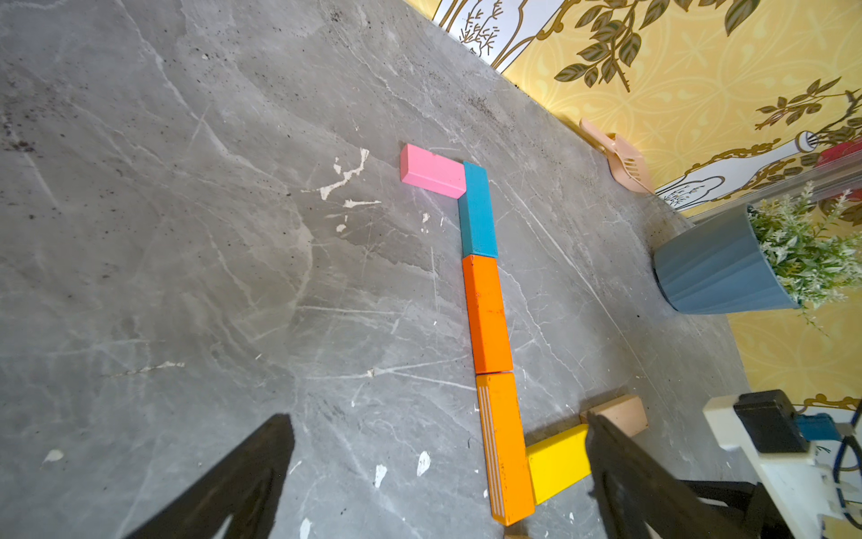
To grasp the pink block at (x=429, y=171), the gripper must open about 31 mm.
The width across the orange block at (x=489, y=333) works out to 30 mm.
The pink block at (x=429, y=171) has a depth from the camera of 258 mm.
Of the blue block at (x=474, y=205) and the pink block at (x=429, y=171), the object with the longer maximum extent is the blue block.
